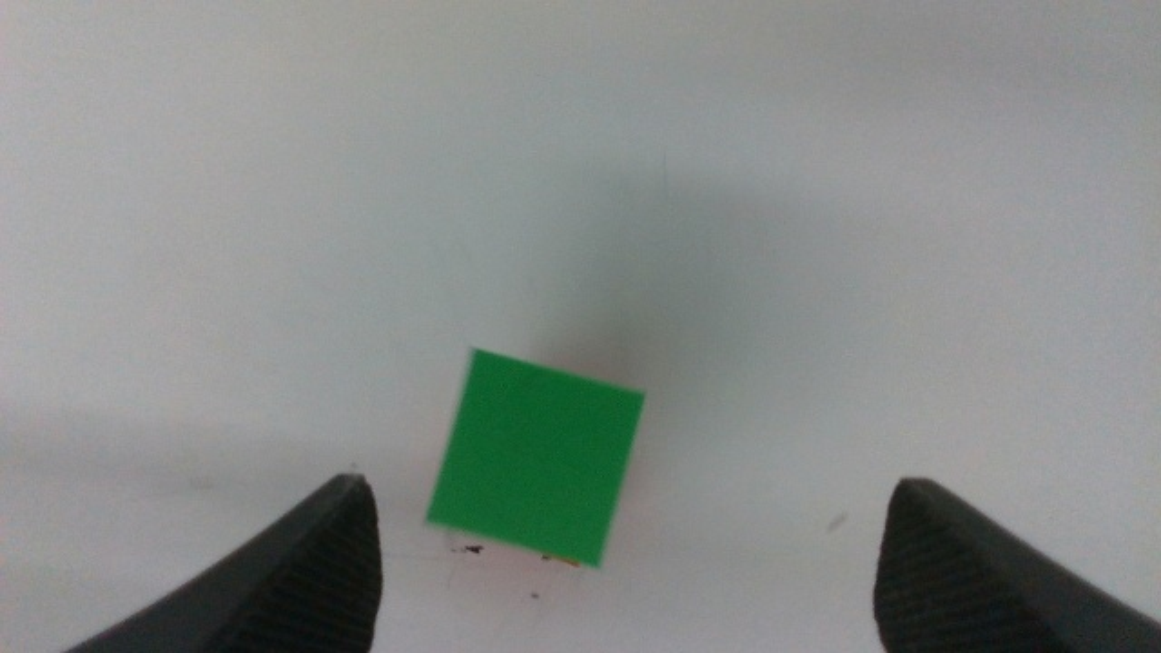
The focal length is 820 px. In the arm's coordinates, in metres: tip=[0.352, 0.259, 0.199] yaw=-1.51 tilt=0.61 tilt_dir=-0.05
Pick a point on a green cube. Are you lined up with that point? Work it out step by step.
Green cube: at (539, 456)
Where the gripper would land if it went straight down: (579, 547)
Error right in the picture ≈ -0.010 m
Error up in the picture ≈ 0.022 m
Picture right, in the arm's axes = (cos(yaw), sin(yaw)) = (cos(-1.51), sin(-1.51)) = (0.061, -0.998)
Picture up, in the arm's axes = (-sin(yaw), cos(yaw)) = (0.998, 0.061)
Move = error right × picture right + error up × picture up = -0.010 × (0.061, -0.998) + 0.022 × (0.998, 0.061) = (0.021, 0.011) m
Goal = tip + move = (0.352, 0.259) + (0.021, 0.011) = (0.373, 0.270) m
Distance to move = √(0.021² + 0.011²) = 0.024 m
Lined up (within 0.02 m)? 0.024 ≥ 0.02, so no
